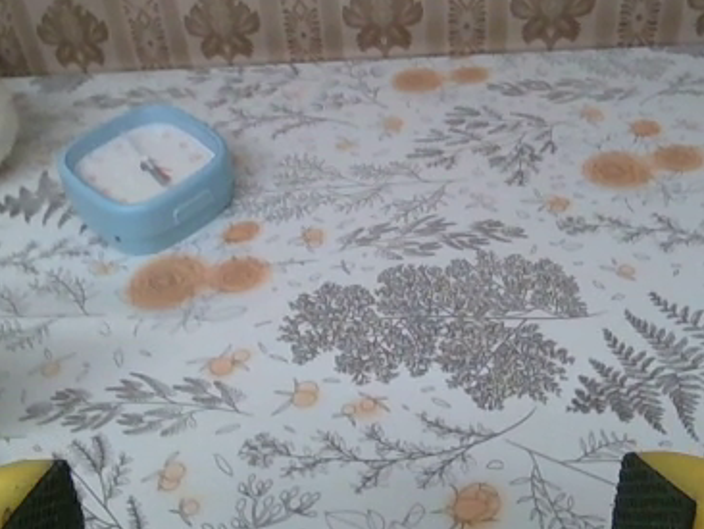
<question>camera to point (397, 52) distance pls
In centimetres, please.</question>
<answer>Approximately 65.0 centimeters.</answer>
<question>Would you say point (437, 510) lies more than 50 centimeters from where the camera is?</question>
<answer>No.</answer>
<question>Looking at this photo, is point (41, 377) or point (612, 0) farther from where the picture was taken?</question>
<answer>Point (612, 0).</answer>
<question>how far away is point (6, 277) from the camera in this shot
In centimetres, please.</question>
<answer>Approximately 44.5 centimeters.</answer>
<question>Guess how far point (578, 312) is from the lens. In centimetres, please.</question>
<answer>Approximately 38.3 centimeters.</answer>
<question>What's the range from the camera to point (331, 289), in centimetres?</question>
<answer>Approximately 41.2 centimeters.</answer>
